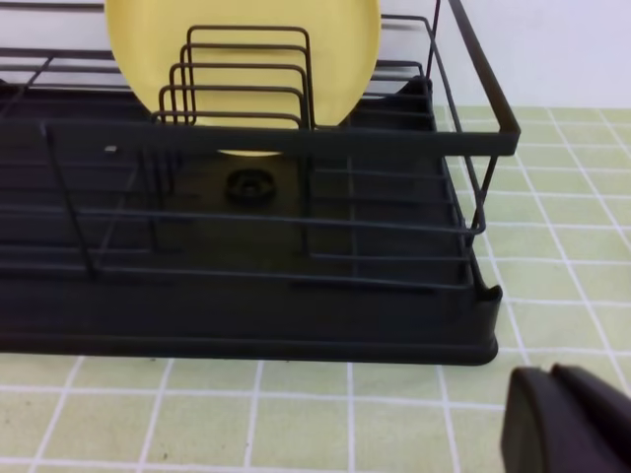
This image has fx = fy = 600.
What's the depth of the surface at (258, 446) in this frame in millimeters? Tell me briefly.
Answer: That's 275 millimeters.
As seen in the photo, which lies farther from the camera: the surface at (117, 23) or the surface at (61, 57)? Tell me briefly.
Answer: The surface at (61, 57) is the farther one.
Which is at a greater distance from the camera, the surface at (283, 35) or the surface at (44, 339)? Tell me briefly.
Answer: It would be the surface at (283, 35).
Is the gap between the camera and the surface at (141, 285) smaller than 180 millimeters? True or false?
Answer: False.
